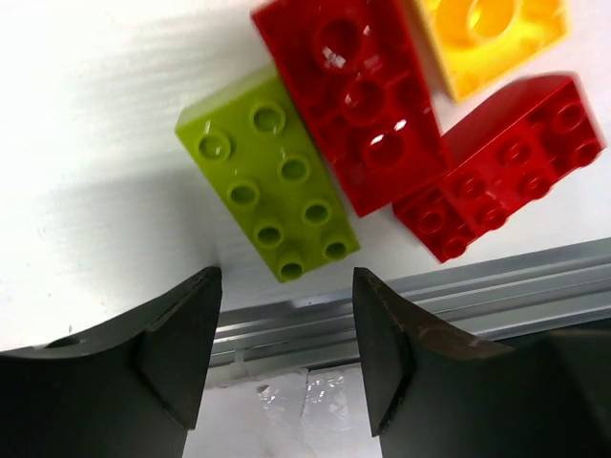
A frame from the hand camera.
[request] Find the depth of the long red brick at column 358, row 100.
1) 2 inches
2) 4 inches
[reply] 2
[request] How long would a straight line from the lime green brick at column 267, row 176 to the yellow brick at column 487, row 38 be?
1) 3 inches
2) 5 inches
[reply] 1
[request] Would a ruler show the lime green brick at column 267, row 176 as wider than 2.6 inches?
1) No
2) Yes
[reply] 1
